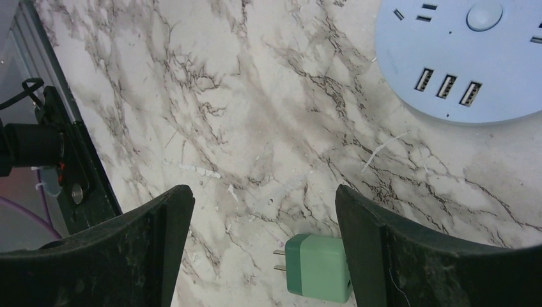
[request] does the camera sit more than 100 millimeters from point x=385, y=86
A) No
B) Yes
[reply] B)
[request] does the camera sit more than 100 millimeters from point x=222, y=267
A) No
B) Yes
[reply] B)
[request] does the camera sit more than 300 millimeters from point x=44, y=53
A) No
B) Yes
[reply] B)
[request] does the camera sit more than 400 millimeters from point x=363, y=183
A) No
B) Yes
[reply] A)
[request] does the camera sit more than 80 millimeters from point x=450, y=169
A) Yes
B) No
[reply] A)
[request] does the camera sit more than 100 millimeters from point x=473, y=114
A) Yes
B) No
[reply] A)
